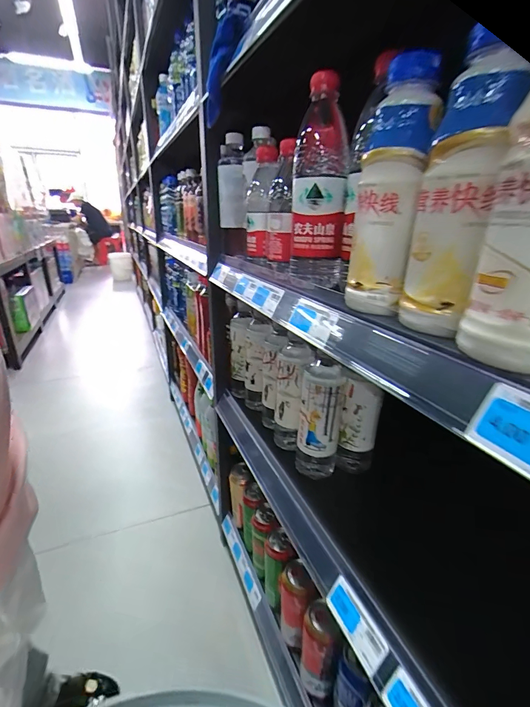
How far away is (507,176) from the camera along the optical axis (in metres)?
0.189

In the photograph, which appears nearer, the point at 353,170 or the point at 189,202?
the point at 353,170

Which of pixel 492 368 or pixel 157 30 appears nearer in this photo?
pixel 492 368

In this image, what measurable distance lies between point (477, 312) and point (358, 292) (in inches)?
4.80

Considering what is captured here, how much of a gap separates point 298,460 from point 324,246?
1.108 ft

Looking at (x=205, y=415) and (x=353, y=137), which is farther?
(x=205, y=415)

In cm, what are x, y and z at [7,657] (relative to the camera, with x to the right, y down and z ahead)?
(-13.2, 15.6, 17.9)

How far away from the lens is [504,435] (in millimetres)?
189

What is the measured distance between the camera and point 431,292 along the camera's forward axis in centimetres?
25.8

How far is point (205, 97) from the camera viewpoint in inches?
20.71

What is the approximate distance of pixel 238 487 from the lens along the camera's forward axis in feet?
2.618

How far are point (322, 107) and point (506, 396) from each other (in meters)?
0.353

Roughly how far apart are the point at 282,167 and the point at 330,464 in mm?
446

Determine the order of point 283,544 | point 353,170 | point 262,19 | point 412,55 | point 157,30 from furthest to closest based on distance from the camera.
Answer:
point 157,30 → point 283,544 → point 262,19 → point 353,170 → point 412,55

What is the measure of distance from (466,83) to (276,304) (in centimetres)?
27.1

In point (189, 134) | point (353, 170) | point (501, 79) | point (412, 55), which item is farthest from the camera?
point (189, 134)

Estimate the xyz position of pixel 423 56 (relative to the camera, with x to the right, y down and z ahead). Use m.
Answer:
(0.114, -0.213, 0.250)

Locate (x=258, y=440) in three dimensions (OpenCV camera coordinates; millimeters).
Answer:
(-11, 157, 627)

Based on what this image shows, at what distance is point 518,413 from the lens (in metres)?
0.187

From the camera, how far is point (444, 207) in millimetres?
240

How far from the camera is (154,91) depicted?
1.019 m

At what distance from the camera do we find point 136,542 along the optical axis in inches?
38.97

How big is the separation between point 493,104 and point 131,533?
1167mm
